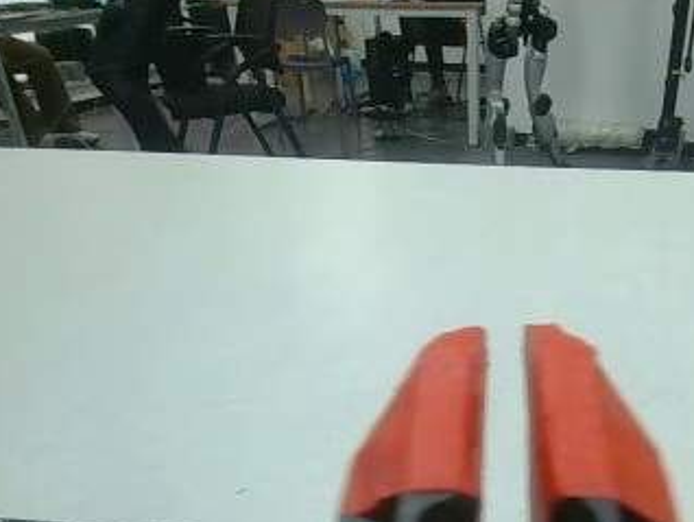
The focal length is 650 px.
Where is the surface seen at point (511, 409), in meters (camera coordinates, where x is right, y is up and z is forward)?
(0.067, -0.060, 0.261)

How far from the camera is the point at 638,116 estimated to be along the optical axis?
10.142 feet

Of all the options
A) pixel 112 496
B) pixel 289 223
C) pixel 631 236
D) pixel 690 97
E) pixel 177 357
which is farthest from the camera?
pixel 690 97

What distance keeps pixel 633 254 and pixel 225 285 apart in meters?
0.256

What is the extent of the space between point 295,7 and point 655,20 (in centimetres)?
167.1

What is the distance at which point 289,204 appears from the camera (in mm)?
572

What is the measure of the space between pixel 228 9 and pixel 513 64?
141.1cm

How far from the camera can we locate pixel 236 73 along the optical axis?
292.8 cm

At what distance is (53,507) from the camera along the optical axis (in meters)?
0.250

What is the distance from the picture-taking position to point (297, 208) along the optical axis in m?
0.557

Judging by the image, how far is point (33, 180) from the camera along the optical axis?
0.706 metres

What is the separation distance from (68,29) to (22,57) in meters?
0.247

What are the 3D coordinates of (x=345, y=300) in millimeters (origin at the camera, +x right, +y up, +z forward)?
(-1, -22, 388)

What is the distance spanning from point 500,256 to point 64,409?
25.7 centimetres

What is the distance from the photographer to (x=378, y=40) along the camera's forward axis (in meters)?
3.714

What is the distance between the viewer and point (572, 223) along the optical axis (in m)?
0.467

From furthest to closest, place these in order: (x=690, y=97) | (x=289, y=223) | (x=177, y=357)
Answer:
(x=690, y=97)
(x=289, y=223)
(x=177, y=357)

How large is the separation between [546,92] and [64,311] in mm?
3122

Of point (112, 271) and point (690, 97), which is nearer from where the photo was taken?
point (112, 271)

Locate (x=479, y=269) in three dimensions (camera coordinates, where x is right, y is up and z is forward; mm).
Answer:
(81, -4, 408)

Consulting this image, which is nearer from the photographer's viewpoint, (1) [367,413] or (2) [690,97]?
(1) [367,413]

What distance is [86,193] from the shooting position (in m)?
0.648

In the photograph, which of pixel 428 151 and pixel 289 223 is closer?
pixel 289 223
